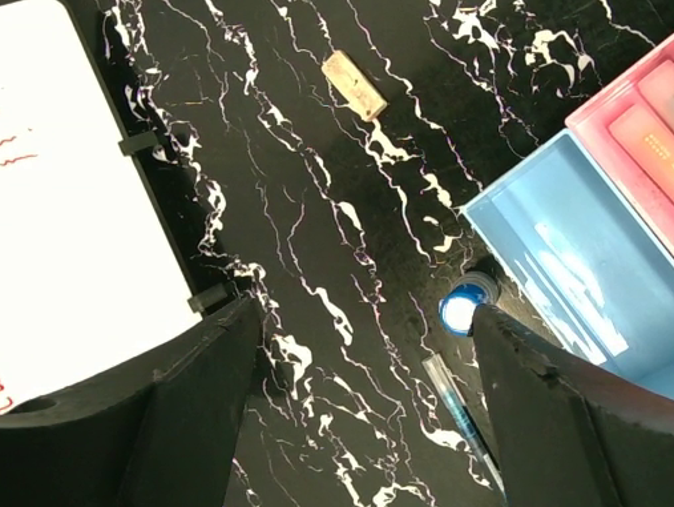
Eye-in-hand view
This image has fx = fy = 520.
The distance between the lens and the spot at pixel (97, 473) is 6cm.
Comparing the spot at pixel (446, 371) and the spot at pixel (444, 305), the smaller distance from the camera belongs to the spot at pixel (444, 305).
Straight-line distance, the spot at pixel (574, 84) to the spot at pixel (531, 343): 28cm.
The 3D distance between the spot at pixel (73, 407) and the spot at pixel (97, 473) comes to 1cm.
The camera sees the spot at pixel (531, 343) at a depth of 10cm.
